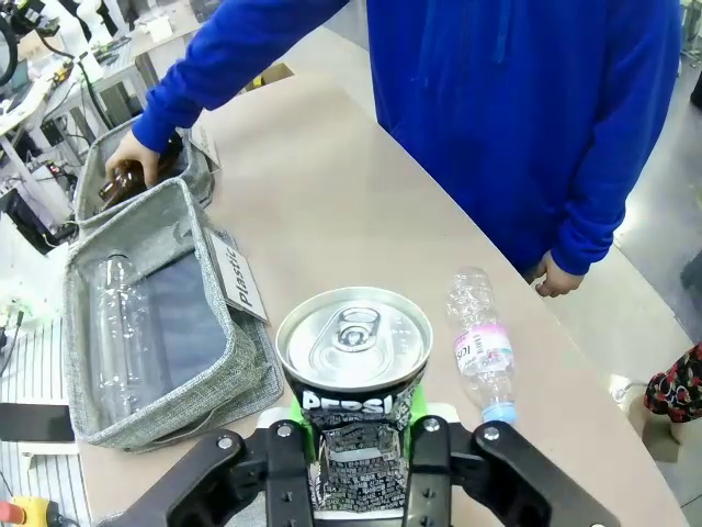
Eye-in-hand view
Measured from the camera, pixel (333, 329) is 12.7 cm away.
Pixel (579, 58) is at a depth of 34.5 cm.
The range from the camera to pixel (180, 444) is 38.4 cm.
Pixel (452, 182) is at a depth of 60.0 cm.
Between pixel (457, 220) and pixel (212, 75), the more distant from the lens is pixel (457, 220).
